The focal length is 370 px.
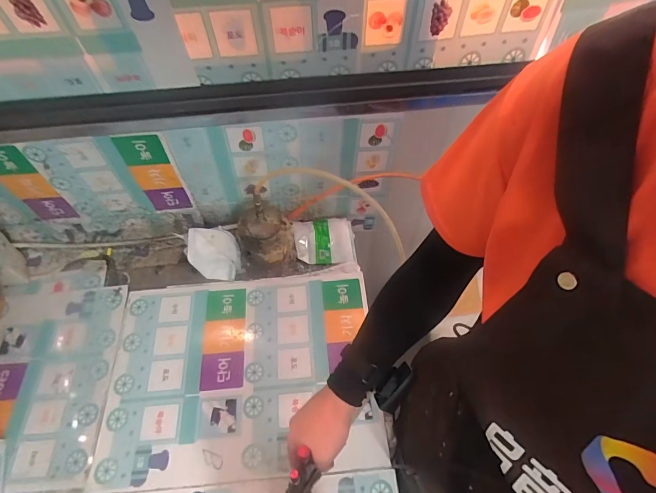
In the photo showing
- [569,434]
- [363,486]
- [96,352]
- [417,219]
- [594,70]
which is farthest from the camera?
[417,219]

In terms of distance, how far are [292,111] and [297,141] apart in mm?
74

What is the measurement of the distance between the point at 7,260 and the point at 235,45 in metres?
0.707

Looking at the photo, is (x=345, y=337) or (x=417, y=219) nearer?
(x=345, y=337)

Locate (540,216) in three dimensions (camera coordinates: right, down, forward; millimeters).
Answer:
(158, -22, 277)

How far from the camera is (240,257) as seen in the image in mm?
865

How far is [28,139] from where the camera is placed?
2.226 ft

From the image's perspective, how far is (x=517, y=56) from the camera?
66.5 centimetres

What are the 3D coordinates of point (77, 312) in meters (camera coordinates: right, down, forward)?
(-0.559, 0.147, 0.826)

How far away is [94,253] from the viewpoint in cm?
91.1

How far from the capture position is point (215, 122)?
689 mm

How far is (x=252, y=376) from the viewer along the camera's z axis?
75.1 cm

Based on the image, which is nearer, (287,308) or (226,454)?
(226,454)

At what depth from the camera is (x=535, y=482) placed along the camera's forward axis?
1.051 feet

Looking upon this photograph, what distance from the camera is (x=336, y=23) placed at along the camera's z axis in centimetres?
56.9

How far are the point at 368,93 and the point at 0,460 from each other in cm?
94.0

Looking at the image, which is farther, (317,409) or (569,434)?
(317,409)

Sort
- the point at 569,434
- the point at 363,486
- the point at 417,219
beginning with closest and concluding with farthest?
the point at 569,434
the point at 363,486
the point at 417,219

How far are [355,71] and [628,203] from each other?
51.0cm

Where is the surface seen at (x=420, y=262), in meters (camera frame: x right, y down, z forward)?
(0.128, 0.022, 0.513)

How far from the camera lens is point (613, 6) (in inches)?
23.95

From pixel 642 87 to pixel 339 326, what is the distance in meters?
0.663

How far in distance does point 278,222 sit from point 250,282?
158 mm
